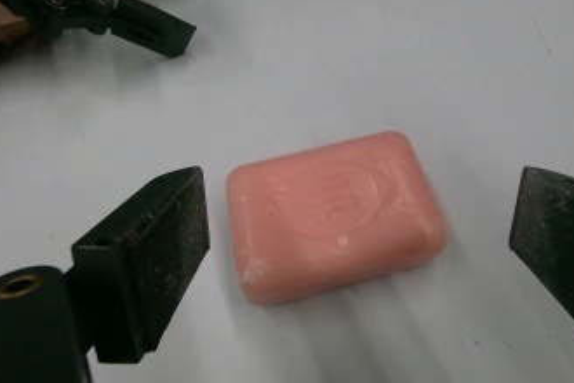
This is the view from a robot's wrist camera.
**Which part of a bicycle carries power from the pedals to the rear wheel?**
The chain

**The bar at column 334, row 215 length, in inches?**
3.0 inches

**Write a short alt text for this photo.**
Pink soap between dark gripper fingers

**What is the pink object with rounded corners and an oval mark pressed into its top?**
It is a bar of soap.

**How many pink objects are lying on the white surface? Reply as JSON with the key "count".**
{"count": 1}

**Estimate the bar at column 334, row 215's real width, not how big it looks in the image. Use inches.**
2.1 inches

